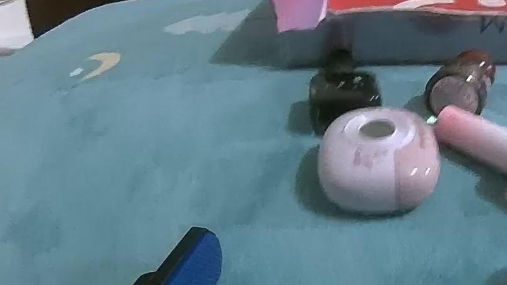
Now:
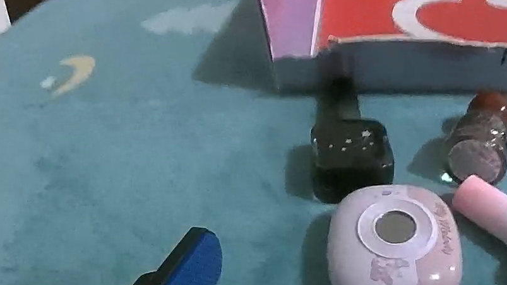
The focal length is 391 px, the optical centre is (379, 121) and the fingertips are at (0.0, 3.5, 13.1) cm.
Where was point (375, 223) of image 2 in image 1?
[360, 127]
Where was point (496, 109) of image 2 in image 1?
[475, 62]
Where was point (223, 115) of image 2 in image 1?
[236, 83]
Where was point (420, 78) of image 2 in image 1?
[413, 49]
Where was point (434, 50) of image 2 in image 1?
[422, 21]
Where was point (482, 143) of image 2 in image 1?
[459, 80]
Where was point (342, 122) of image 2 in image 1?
[338, 74]
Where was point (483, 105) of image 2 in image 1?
[463, 57]
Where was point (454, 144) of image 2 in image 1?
[435, 83]
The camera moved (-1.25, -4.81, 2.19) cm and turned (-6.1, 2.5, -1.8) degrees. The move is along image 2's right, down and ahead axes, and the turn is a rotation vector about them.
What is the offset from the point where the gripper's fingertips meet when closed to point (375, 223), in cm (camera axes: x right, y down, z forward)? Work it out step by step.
Same point in image 1: (360, 127)
Lens distortion: small
Without the rotation = (360, 127) rotated by (6.1, -2.5, 1.8) degrees = (343, 84)
Parallax in y = 84 - 223 = -139 px
Pixels from centre = 84 - 121 = -37 px
Depth = (focal length * move down - pixels from centre * move ahead) / parallax = (391 * (-4.81) - (-37) * 2.19) / (-139) = (-1880.71 - (-81.03)) / (-139) = -1799.68 / (-139) = 12.9 cm
Right of the camera = (x - centre x) * depth / focal length = (375 - 379) * 12.9 / 391 = -0.1 cm
Down from the camera = (y - centre y) * depth / focal length = (223 - 121) * 12.9 / 391 = 3.4 cm
Offset = (right, down, depth) - fingertips = (-0.1, 3.4, 12.9) - (0.0, 3.5, 13.1) = (-0.1, -0.1, -0.2) cm
Between the fingers? yes
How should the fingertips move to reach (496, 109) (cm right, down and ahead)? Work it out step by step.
Same point in image 1: (475, 62)
Lens distortion: small
Without the rotation = (475, 62) rotated by (6.1, -2.5, 1.8) degrees = (461, 22)
Parallax in y = 22 - 109 = -87 px
Pixels from centre = 22 - 121 = -99 px
Depth = (focal length * move down - pixels from centre * move ahead) / parallax = (391 * (-4.81) - (-99) * 2.19) / (-87) = (-1880.71 - (-216.81)) / (-87) = -1663.9 / (-87) = 19.1 cm
Right of the camera: about 5.9 cm
Down from the camera: about -0.6 cm
Offset = (right, down, depth) - fingertips = (5.9, -0.6, 19.1) - (0.0, 3.5, 13.1) = (5.9, -4.1, 6.0) cm
Between the fingers? no
